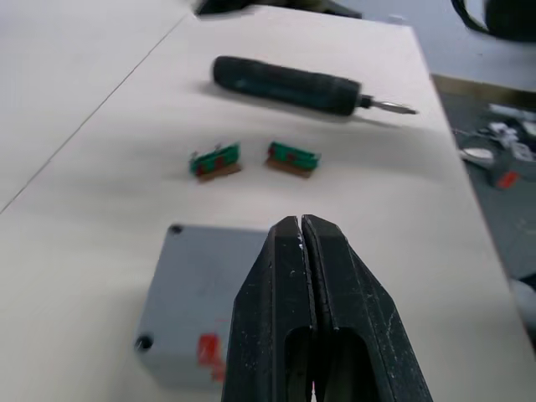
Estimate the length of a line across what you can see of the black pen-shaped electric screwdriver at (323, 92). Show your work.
Real span ≈ 24.0 cm
Endpoints: (213, 69), (417, 112)
Apparent span = √((417 − 213)² + (112 − 69)²) = 208 px
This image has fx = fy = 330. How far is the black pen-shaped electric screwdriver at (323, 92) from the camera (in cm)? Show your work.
Depth = focal length × real span / apparent span = 330 × 24.0 / 208 = 38.1 cm
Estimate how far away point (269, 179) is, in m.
0.305
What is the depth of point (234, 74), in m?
0.370
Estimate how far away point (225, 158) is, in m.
0.292
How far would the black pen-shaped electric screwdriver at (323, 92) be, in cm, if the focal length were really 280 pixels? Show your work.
Depth = focal length × real span / apparent span = 280 × 24.0 / 208 = 32.3 cm
